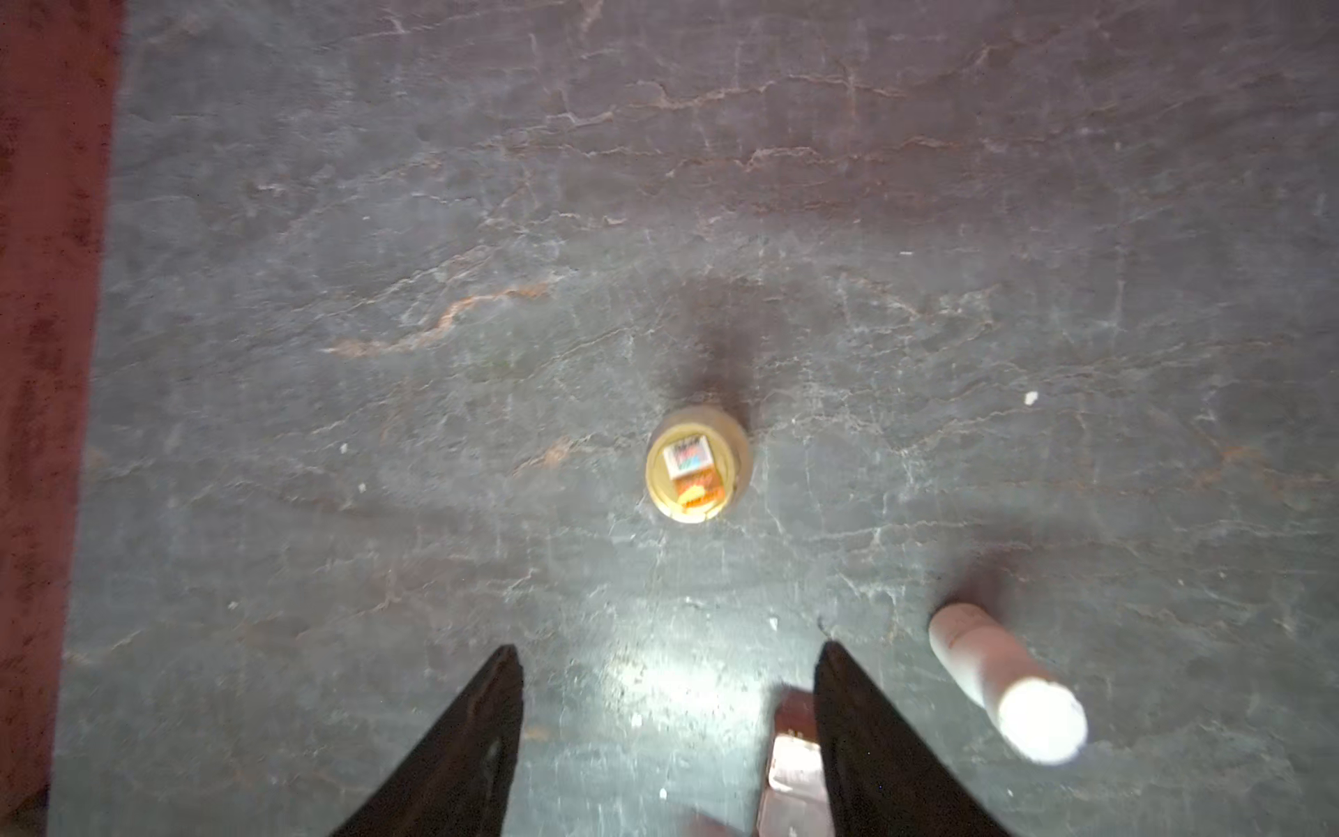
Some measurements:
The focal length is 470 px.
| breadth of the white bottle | 29 mm. |
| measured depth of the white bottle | 189 mm. |
